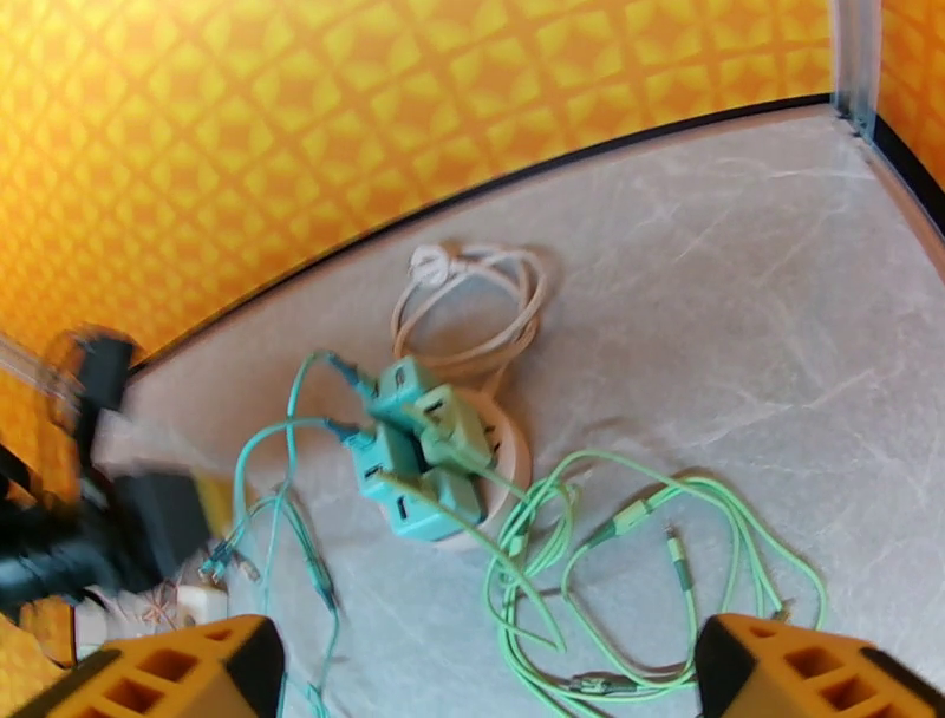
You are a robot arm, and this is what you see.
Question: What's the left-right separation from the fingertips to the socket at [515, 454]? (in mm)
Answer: 14 mm to the right

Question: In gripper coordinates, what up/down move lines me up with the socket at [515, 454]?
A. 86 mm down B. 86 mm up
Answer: A

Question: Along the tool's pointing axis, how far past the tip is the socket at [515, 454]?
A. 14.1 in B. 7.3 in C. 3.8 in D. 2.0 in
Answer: B

